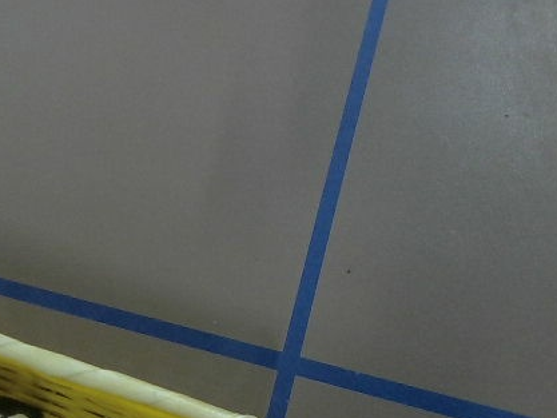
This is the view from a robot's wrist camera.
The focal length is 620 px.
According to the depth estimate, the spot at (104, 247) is 38.2 cm from the camera.
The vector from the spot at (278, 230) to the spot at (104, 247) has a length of 10.8 cm.
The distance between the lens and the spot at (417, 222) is 35.5 cm.
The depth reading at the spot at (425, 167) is 36.1 cm.
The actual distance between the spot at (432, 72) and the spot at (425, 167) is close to 6.1 cm.
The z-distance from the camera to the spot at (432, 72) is 37.2 cm.
